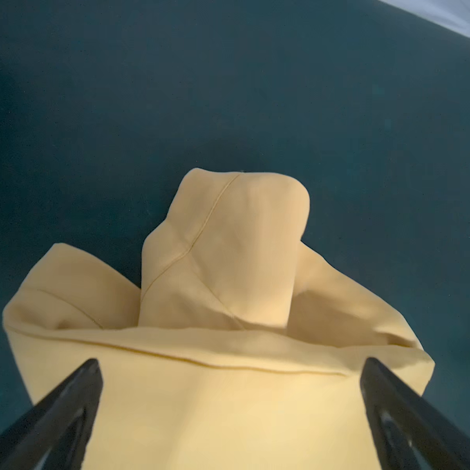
### Distance, please: fingertips to the cloth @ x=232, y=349.
(A) 0.2 inches (B) 0.9 inches (C) 1.8 inches (D) 0.4 inches
(C) 1.8 inches

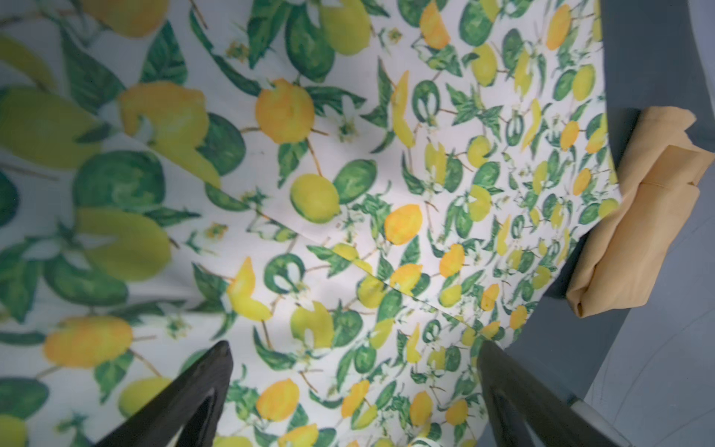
### Distance, please: fingertips to the cloth @ x=649, y=233.
(A) 6.7 inches (B) 52.2 inches (C) 26.3 inches (D) 13.3 inches
(D) 13.3 inches

